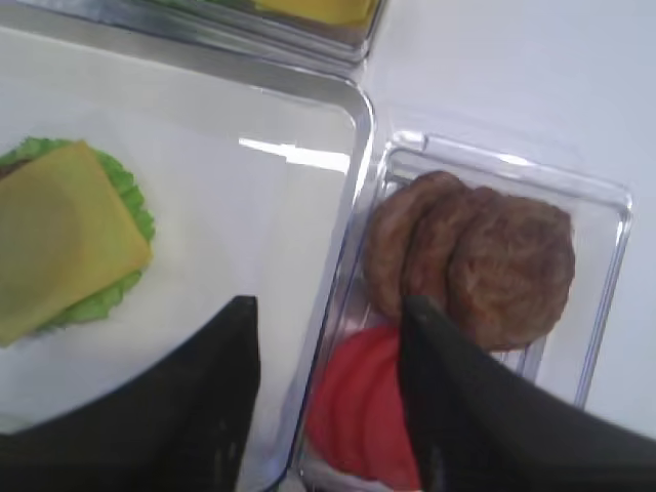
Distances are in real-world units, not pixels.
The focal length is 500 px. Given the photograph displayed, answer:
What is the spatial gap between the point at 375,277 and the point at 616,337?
164 millimetres

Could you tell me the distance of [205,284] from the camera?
0.313 meters

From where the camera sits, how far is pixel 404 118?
31.7 cm

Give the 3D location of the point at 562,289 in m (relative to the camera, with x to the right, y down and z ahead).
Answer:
(0.131, 0.033, 0.286)

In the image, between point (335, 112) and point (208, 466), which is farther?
point (335, 112)

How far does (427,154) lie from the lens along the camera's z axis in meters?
0.312

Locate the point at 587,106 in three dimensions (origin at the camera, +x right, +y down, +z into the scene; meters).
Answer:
(0.160, -0.078, 0.315)

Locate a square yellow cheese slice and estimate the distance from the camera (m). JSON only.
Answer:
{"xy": [56, 236], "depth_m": 0.272}

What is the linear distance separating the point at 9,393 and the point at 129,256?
129 mm

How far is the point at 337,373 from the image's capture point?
0.256 meters

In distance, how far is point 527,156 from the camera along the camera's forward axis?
0.313 m

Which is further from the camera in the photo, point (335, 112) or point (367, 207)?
point (335, 112)

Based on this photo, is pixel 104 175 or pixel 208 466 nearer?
pixel 208 466

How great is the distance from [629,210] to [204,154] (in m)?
0.267

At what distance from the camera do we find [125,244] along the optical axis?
0.273m

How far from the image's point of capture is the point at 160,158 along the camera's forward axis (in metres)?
0.320

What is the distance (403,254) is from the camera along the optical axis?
10.06 inches

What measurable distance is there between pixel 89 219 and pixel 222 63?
0.401ft
